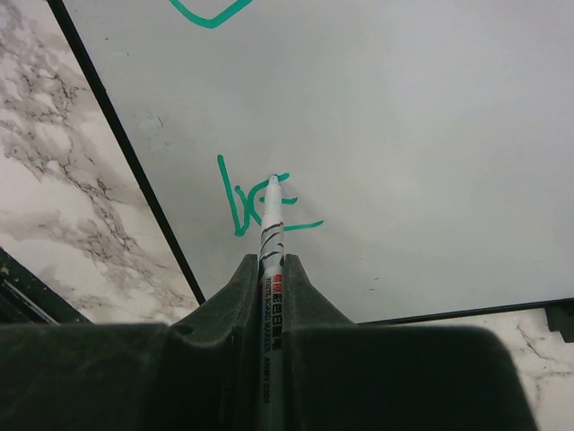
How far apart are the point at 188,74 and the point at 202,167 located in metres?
0.05

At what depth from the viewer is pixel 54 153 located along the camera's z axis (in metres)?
0.32

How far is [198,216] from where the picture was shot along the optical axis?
7.88 inches

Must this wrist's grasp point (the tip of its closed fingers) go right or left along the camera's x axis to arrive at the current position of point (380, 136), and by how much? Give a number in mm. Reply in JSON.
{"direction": "right", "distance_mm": 51}

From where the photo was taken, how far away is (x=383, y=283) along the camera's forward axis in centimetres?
22.6

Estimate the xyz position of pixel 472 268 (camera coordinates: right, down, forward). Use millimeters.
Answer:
(114, 32, 218)

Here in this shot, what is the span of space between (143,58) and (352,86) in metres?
0.09

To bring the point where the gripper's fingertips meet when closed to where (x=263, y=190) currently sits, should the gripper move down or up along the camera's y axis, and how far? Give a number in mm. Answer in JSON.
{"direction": "up", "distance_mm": 34}

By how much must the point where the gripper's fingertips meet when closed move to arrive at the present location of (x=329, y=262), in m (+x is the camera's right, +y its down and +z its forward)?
(0.031, 0.008, 0.068)

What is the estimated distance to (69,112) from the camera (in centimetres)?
32.1

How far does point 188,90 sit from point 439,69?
0.11 m

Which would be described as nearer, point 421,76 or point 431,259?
point 421,76

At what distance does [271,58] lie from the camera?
15.3 centimetres

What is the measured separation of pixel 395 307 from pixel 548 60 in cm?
16.1

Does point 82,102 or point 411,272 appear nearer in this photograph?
point 411,272

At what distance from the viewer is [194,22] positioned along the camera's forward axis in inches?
5.71

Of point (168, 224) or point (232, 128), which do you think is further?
point (168, 224)

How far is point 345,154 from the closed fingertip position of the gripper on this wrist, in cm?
6.8

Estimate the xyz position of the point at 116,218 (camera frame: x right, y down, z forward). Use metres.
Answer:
(-0.151, 0.001, 0.306)

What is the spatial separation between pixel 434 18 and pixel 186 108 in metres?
0.12

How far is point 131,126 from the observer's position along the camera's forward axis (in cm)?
17.1

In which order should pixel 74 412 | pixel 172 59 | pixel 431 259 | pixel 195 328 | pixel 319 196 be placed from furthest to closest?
pixel 431 259 → pixel 319 196 → pixel 172 59 → pixel 195 328 → pixel 74 412

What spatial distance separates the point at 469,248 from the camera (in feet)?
0.69

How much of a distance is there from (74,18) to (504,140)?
0.661 feet

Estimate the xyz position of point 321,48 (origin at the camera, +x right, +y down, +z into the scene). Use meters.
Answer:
(0.014, -0.072, 0.150)

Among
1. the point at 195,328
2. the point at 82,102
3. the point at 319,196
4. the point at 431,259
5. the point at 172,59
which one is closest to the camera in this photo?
the point at 195,328

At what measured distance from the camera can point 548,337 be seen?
0.25 meters
